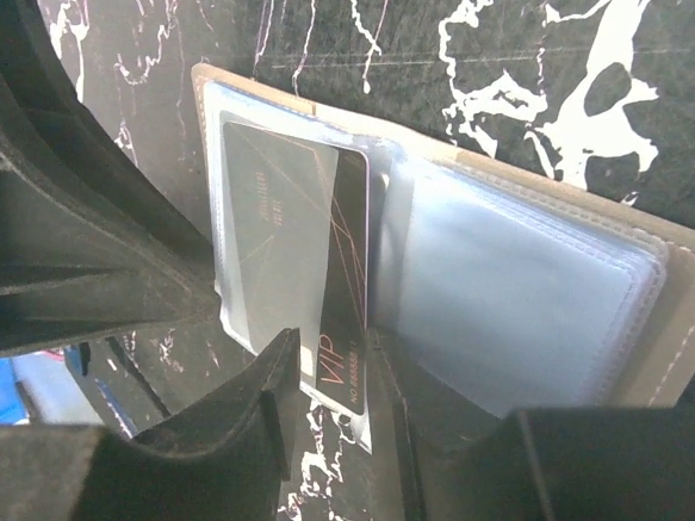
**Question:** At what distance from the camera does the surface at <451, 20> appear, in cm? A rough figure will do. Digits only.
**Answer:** 11

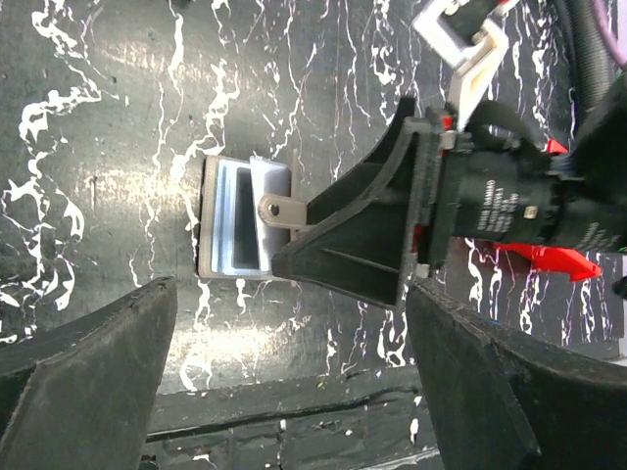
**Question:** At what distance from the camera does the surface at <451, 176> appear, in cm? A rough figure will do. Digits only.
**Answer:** 22

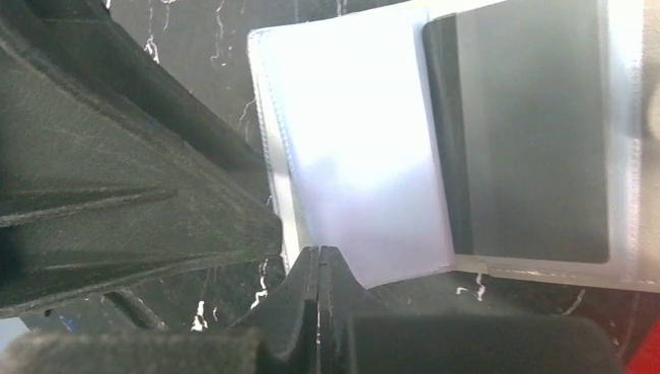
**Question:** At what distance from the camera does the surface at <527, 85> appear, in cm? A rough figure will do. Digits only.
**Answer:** 14

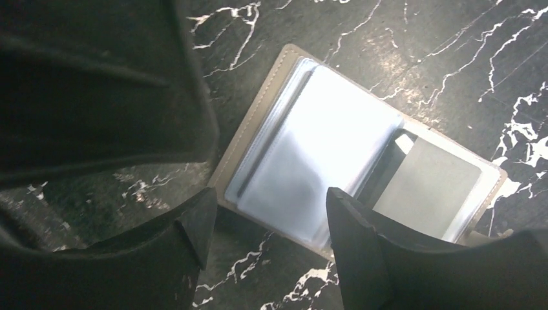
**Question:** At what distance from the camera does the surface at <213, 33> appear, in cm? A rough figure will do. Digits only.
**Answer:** 16

